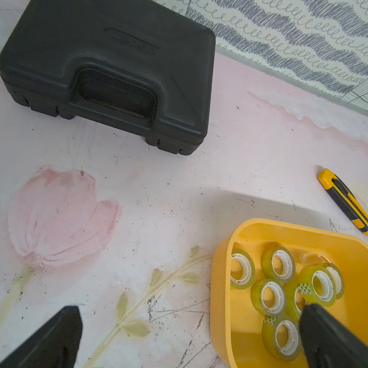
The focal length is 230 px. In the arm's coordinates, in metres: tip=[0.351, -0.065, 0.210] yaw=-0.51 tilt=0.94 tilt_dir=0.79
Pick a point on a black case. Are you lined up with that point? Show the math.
Black case: at (107, 65)
Going straight down, the gripper lands at: (133, 306)
Offset right in the image ≈ -0.062 m
Offset up in the image ≈ 0.236 m
Image right, in the arm's axes = (cos(yaw), sin(yaw)) = (cos(-0.51), sin(-0.51)) = (0.873, -0.488)
Image up, in the arm's axes = (-sin(yaw), cos(yaw)) = (0.488, 0.873)
Move = offset right · image right + offset up · image up = -0.062 · (0.873, -0.488) + 0.236 · (0.488, 0.873) = (0.061, 0.236) m
New position = tip + move = (0.351, -0.065) + (0.061, 0.236) = (0.412, 0.171) m
Length of the move = √(0.061² + 0.236²) = 0.244 m
Lined up (within 0.02 m)? 0.244 ≥ 0.02, so no
